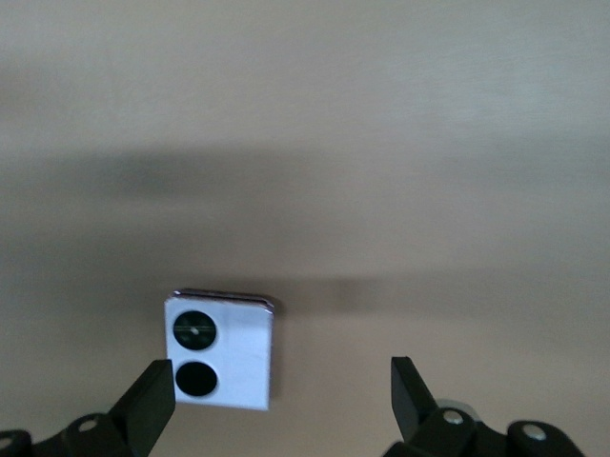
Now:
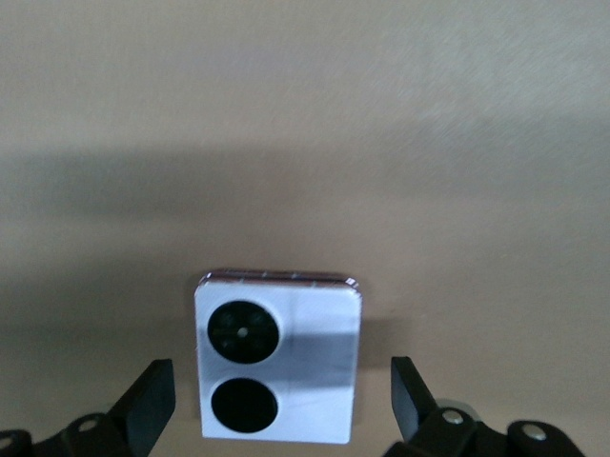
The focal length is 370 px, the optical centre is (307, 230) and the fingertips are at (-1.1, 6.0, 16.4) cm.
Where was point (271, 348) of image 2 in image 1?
[212, 342]
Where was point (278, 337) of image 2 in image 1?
[217, 335]
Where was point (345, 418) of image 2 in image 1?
[262, 391]
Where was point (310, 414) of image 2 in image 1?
[239, 387]
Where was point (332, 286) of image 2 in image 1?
[253, 304]
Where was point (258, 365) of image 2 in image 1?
[205, 353]
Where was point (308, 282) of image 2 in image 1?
[239, 300]
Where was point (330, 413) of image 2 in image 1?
[252, 387]
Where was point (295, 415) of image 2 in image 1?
[230, 387]
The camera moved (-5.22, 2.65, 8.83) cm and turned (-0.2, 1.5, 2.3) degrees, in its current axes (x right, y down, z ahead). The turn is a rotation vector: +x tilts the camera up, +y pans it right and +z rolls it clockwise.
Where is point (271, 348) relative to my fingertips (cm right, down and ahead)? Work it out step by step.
In image 1: (212, 342)
Lens distortion: small
Corrected for the turn = (212, 342) rotated by (0.2, -1.5, -2.3) degrees = (206, 345)
Disparity in x = 206 − 271 = -65 px
Pixels from centre = 206 − 307 = -101 px
Depth = (focal length × move right − pixels from centre × move ahead) / disparity = (370 × (-5.22) − (-101) × 8.83) / (-65) = (-1931.4 − (-891.83)) / (-65) = -1039.57 / (-65) = 16.0 cm
Right of the camera = (x − centre x) × depth / focal length = (271 − 307) × 16.0 / 370 = -1.6 cm
Down from the camera = (y − centre y) × depth / focal length = (348 − 230) × 16.0 / 370 = 5.1 cm
Offset = (right, down, depth) − fingertips = (-1.6, 5.1, 16.0) − (-1.1, 6.0, 16.4) = (-0.5, -0.9, -0.4) cm
Between the fingers? yes
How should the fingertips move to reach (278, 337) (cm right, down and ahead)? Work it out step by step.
In image 1: (217, 335)
Lens distortion: small
Corrected for the turn = (217, 335) rotated by (0.2, -1.5, -2.3) degrees = (211, 338)
Disparity in x = 211 − 278 = -67 px
Pixels from centre = 211 − 307 = -96 px
Depth = (focal length × move right − pixels from centre × move ahead) / disparity = (370 × (-5.22) − (-96) × 8.83) / (-67) = (-1931.4 − (-847.68)) / (-67) = -1083.72 / (-67) = 16.2 cm
Right of the camera = (x − centre x) × depth / focal length = (278 − 307) × 16.2 / 370 = -1.3 cm
Down from the camera = (y − centre y) × depth / focal length = (337 − 230) × 16.2 / 370 = 4.7 cm
Offset = (right, down, depth) − fingertips = (-1.3, 4.7, 16.2) − (-1.1, 6.0, 16.4) = (-0.2, -1.3, -0.2) cm
Between the fingers? maybe
